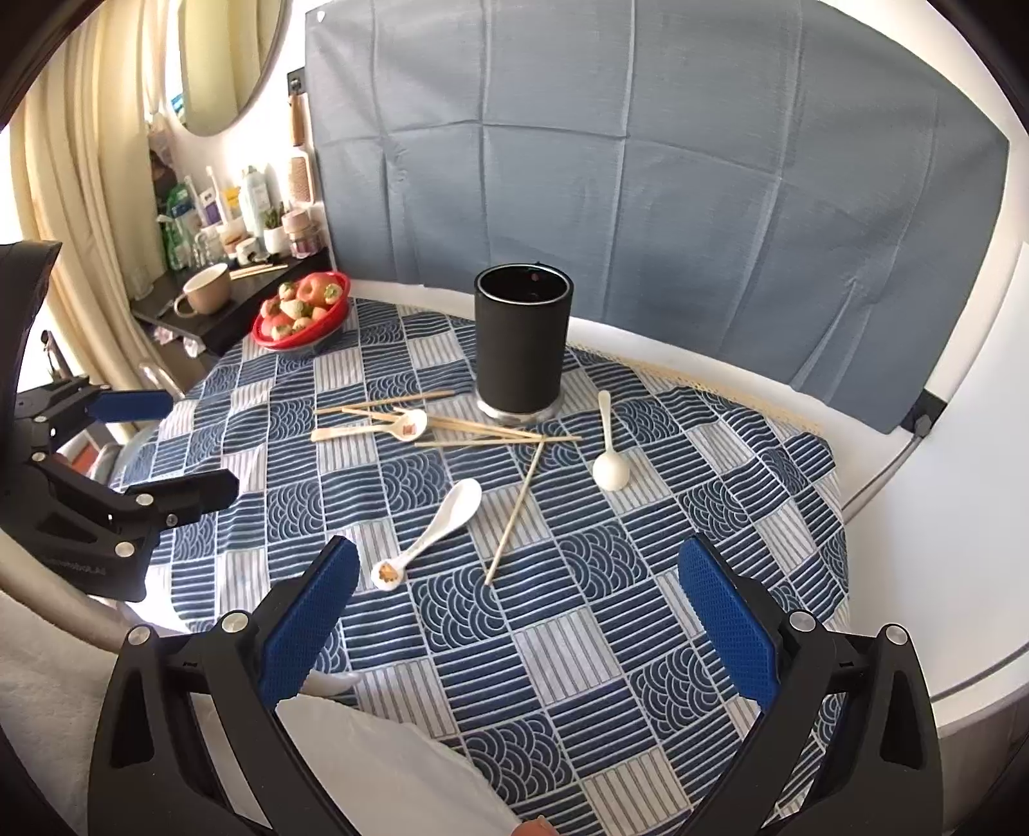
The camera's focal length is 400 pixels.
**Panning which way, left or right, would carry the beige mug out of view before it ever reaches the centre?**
Right.

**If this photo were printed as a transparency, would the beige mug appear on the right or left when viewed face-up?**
Left.

